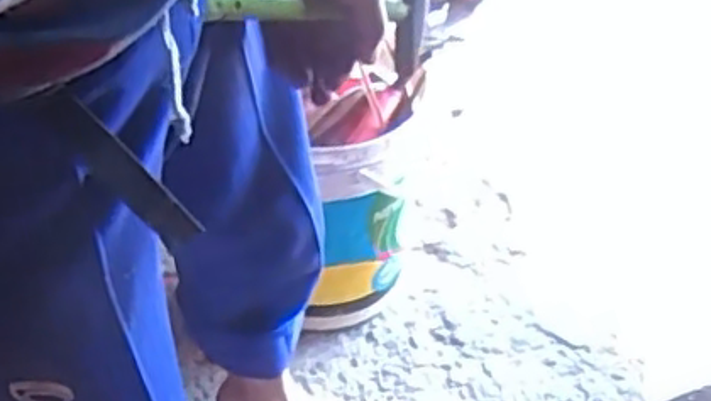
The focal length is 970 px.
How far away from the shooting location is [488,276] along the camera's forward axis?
1558 millimetres

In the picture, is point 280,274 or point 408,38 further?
point 280,274

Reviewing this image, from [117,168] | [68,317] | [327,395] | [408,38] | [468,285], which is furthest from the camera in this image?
[468,285]

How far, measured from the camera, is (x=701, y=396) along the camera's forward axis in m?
0.808

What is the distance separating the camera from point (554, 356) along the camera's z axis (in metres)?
1.432

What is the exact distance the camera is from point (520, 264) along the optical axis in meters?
1.583

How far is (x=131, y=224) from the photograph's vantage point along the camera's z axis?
0.634m

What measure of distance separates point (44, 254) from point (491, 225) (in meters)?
1.121

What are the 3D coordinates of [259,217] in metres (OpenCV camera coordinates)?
(-0.084, 0.015, 0.853)

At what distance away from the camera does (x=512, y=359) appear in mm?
1435

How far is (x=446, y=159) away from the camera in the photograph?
1.753 m

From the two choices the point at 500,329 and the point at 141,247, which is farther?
the point at 500,329

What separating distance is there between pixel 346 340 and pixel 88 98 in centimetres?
97.3

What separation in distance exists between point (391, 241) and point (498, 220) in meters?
0.349

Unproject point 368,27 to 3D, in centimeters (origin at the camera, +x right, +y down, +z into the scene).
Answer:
(0.9, -12.4, 70.5)

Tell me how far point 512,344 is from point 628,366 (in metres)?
0.174

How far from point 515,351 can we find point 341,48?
0.834 m

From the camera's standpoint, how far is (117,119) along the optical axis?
1.816 feet

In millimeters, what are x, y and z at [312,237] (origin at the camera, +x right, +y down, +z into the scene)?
(-40, 35, 900)

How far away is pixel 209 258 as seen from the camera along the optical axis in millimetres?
864

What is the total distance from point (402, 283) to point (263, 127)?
0.762 metres

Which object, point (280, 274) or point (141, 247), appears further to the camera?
point (280, 274)

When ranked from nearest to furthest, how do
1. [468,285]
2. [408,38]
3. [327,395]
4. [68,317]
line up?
1. [68,317]
2. [408,38]
3. [327,395]
4. [468,285]
